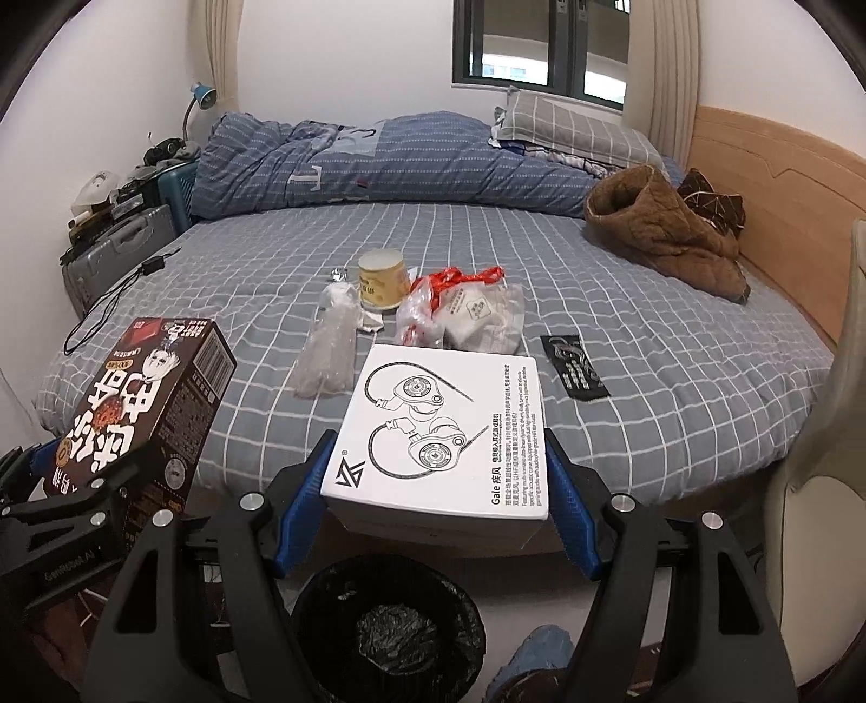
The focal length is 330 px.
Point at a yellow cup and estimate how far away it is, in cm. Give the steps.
Pixel: (382, 279)
Opposite edges: (359, 280), (408, 277)
Size in pixels = √((408 - 359)² + (280 - 277)²) = 49 px
Actual size ≈ 7.0 cm
Distance from the camera = focal length × actual size / size in pixels = 330 × 7.0 / 49 = 47.1 cm
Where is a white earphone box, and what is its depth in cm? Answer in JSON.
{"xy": [444, 428], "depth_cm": 10.7}
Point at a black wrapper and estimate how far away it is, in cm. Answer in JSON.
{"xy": [574, 368], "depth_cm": 39.3}
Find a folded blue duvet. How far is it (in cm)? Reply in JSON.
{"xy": [379, 163], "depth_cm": 90.2}
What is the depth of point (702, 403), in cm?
32.8
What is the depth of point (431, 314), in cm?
39.7
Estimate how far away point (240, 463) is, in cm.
28.9
